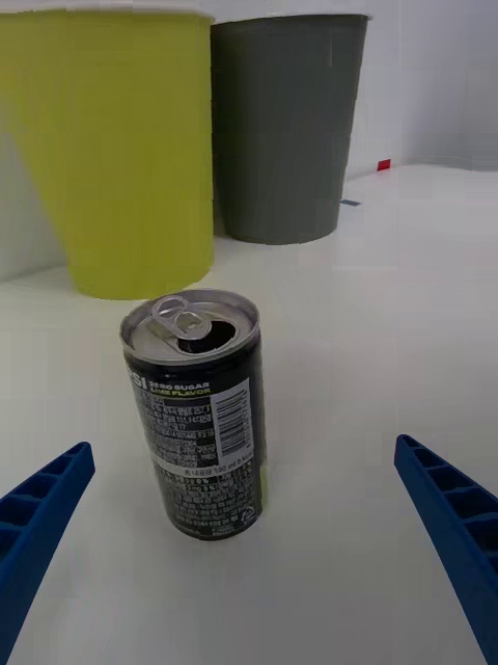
**How far back from the lens is the can in centimetres? Leave out the unit.**
14

**How much length does the can have in centimetres? Leave out the unit.**
11

**What's the actual width across the can in centimetres? Leave out the unit.**
5

